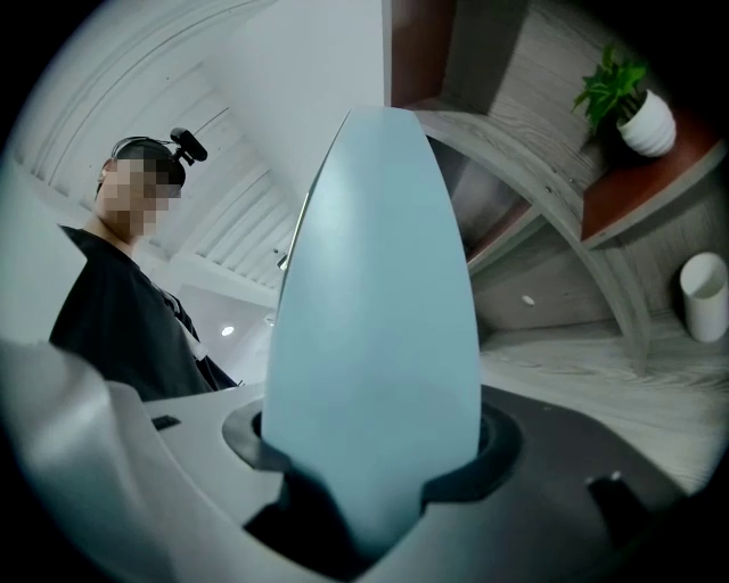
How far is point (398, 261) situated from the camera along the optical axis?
7.2cm

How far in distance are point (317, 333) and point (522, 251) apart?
0.478m

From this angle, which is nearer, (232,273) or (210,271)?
(210,271)

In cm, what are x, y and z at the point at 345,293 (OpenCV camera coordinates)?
(-0.8, 0.1, 6.7)

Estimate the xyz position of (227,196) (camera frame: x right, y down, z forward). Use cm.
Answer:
(-126.3, -84.8, 118.3)

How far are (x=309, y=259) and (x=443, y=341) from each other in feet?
0.212

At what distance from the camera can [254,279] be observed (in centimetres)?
248.1

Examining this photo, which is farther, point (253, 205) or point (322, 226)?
point (253, 205)

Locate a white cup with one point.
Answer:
(703, 297)

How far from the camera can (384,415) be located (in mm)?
53

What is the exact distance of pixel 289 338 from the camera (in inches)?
2.36

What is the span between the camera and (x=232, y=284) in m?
1.871

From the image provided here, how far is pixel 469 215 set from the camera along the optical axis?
35.9cm

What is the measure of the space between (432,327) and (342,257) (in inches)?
1.82

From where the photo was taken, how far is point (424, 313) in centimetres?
6.5

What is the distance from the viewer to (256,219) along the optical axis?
181.6 centimetres

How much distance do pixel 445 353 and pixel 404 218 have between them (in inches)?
2.55
